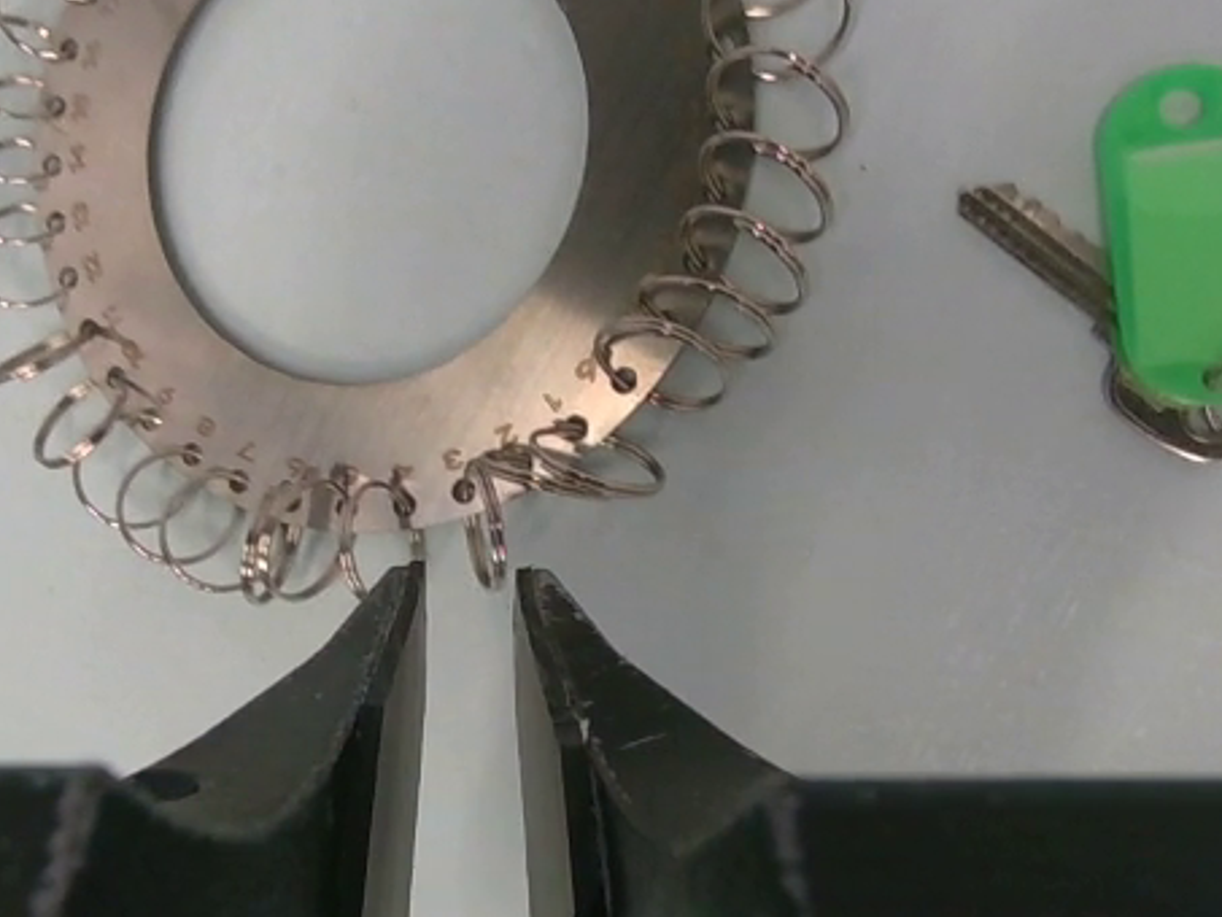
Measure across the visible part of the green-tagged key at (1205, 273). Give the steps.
True size ≈ 4.7 cm
Opposite edges: (1182, 69), (1220, 406)
Apparent size = √((1220 − 1182)² + (406 − 69)²) = 339 px
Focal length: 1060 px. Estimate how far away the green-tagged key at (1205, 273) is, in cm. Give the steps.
Distance from the camera = focal length × true size ÷ apparent size = 1060 × 4.7 ÷ 339 = 14.7 cm
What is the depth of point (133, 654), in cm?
20.9
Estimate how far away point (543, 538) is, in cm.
18.1
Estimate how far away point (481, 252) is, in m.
0.18
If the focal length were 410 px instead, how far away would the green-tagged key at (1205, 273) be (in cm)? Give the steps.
Distance from the camera = focal length × true size ÷ apparent size = 410 × 4.7 ÷ 339 = 5.7 cm
